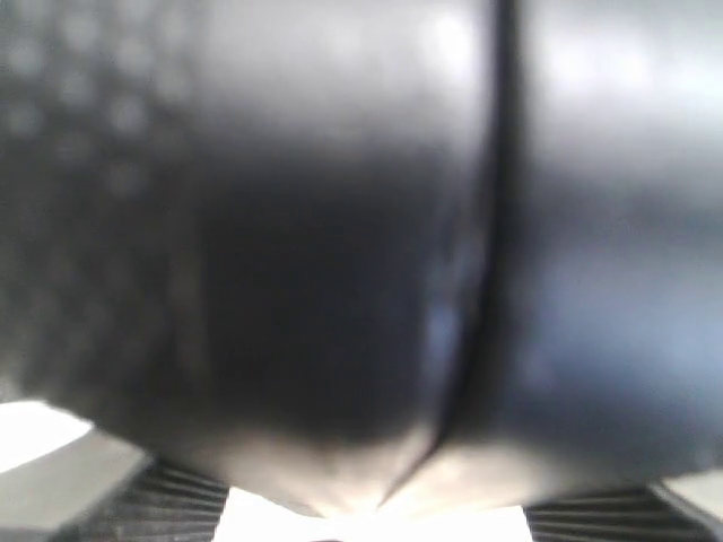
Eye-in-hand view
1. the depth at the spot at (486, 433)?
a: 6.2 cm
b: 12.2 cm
a
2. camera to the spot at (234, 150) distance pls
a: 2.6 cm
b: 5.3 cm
b
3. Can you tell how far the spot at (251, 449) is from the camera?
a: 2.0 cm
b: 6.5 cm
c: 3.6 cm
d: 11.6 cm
b
